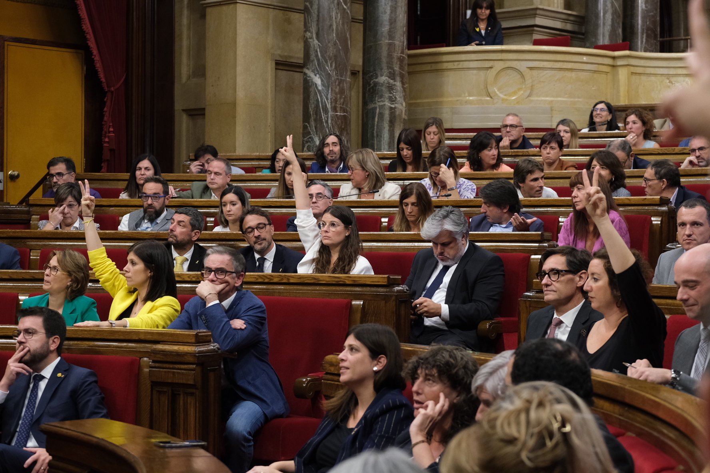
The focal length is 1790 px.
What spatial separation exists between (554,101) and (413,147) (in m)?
7.18

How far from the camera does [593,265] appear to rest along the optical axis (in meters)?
4.80

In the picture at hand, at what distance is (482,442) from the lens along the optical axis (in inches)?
79.2

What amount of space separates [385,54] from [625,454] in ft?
49.6

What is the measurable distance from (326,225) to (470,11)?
587 inches

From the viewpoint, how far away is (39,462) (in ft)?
17.2

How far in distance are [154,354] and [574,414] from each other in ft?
11.4

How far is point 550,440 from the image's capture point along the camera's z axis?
2.01 metres

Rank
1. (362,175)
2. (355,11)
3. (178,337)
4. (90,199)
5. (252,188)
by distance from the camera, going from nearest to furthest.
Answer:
(178,337) < (90,199) < (362,175) < (252,188) < (355,11)

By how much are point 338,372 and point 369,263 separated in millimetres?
2052

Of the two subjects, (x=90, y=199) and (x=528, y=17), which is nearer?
(x=90, y=199)

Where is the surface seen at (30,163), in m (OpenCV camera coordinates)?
(-3.12, -0.70, 17.22)

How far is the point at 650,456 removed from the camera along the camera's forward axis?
301 centimetres

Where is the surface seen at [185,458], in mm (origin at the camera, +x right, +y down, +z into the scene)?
(-392, 515, 4141)

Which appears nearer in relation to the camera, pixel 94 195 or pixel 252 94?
pixel 94 195

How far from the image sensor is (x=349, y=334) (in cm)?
486

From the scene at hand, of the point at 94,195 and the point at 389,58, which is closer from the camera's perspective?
the point at 94,195

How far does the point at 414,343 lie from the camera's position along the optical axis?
718cm

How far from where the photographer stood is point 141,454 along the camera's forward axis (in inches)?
161

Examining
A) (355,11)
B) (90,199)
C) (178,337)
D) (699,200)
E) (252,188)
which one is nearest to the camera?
(178,337)

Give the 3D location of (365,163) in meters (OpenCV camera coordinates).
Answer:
(0.06, -0.44, 10.77)

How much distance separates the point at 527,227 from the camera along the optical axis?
849 cm

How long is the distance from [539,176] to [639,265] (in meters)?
5.01
